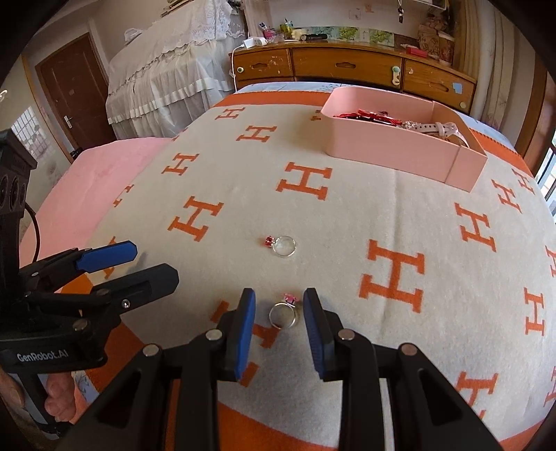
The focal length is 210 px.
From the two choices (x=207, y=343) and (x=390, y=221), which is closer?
(x=207, y=343)

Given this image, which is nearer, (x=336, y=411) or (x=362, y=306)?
(x=336, y=411)

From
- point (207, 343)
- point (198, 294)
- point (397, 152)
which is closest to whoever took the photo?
point (207, 343)

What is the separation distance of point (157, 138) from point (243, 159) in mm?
679

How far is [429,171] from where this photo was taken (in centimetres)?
16.6

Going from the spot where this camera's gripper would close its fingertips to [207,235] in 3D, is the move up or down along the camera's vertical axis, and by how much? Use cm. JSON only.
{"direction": "up", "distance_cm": 3.9}

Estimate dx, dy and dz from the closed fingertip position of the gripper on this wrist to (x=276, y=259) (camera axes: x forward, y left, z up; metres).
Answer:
(0.020, 0.003, 0.022)

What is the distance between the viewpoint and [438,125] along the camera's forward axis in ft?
0.443

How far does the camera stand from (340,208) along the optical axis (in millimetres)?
166

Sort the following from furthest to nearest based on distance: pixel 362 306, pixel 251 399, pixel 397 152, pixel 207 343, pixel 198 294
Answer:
pixel 397 152 > pixel 198 294 > pixel 362 306 > pixel 251 399 > pixel 207 343

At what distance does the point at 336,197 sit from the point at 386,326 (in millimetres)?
111

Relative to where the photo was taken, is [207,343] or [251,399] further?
[251,399]

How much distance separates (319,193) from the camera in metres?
0.179

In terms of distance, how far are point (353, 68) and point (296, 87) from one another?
561 millimetres

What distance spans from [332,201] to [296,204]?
30 millimetres

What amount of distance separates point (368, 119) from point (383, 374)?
10.10 inches

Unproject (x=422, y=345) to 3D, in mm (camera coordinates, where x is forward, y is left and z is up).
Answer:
(97, -89, -66)

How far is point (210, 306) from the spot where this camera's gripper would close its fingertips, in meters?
0.050

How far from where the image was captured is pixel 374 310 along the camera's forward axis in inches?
4.63

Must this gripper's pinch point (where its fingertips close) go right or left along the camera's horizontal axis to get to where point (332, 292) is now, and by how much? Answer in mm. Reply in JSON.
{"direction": "right", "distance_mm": 33}

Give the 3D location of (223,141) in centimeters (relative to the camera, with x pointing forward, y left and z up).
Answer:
(26.3, 7.5, 13.5)

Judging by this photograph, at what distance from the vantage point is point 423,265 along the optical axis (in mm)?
126

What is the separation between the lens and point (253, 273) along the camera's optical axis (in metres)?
0.145

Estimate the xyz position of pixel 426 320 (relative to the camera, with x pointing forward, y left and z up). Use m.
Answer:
(0.105, -0.096, -0.053)

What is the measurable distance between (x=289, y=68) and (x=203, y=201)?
96.1cm

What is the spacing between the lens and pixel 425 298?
0.373ft

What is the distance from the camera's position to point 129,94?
1.051m
